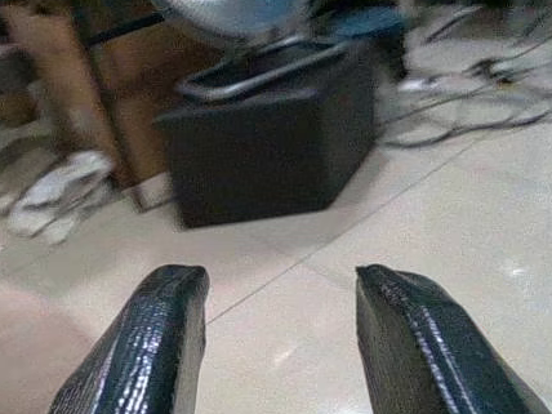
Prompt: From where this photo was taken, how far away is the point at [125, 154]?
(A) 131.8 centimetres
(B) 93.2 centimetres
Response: A

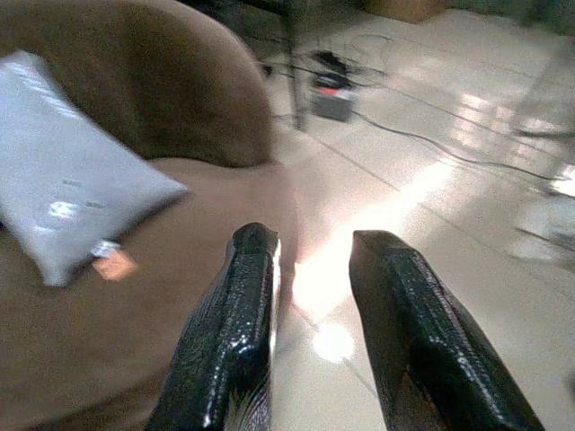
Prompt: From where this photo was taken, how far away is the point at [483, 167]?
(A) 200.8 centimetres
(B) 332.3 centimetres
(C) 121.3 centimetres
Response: C

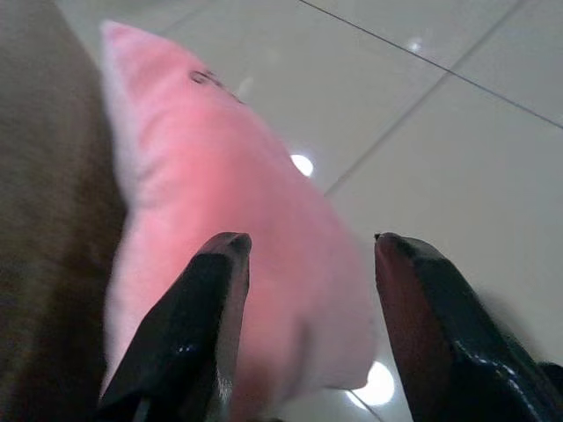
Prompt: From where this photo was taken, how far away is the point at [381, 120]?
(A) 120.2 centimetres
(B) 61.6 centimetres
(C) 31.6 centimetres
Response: B

